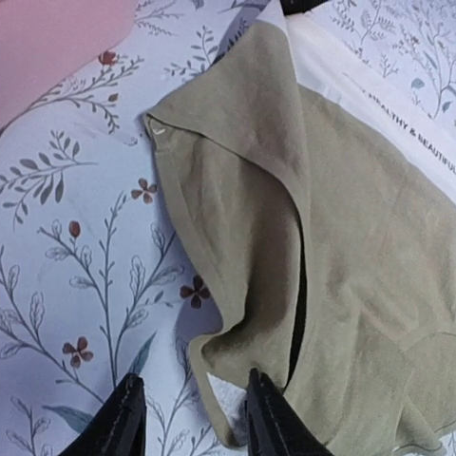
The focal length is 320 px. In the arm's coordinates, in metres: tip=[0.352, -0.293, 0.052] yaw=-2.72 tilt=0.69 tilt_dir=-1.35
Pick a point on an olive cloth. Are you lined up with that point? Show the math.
Olive cloth: at (275, 180)
Spot straight below the gripper: (179, 359)
Error right in the picture ≈ 0.047 m
Error up in the picture ≈ 0.086 m
Picture right, in the arm's axes = (cos(yaw), sin(yaw)) = (cos(-2.72), sin(-2.72)) = (-0.912, -0.409)
Picture up, in the arm's axes = (-sin(yaw), cos(yaw)) = (0.409, -0.912)
Move = error right × picture right + error up × picture up = 0.047 × (-0.912, -0.409) + 0.086 × (0.409, -0.912) = (-0.008, -0.098) m
Target = tip + move = (0.352, -0.293) + (-0.008, -0.098) = (0.344, -0.391) m
Length of the move = √((-0.008)² + (-0.098)²) = 0.098 m
Lined up (within 0.02 m)? 0.098 ≥ 0.02, so no
